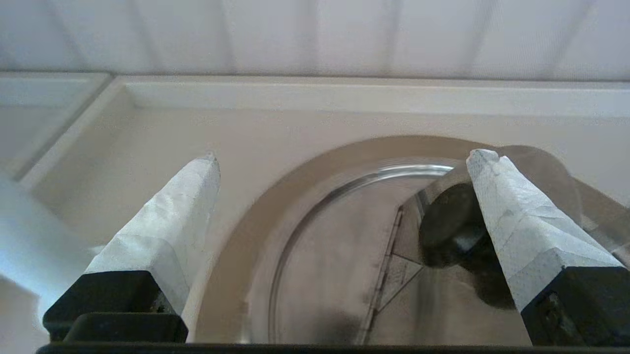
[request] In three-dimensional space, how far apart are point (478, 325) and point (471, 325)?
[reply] 0.4 centimetres.
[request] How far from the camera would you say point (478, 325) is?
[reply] 17.1 centimetres.
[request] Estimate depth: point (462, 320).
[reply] 17.2 centimetres.
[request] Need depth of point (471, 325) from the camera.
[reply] 17.1 centimetres.
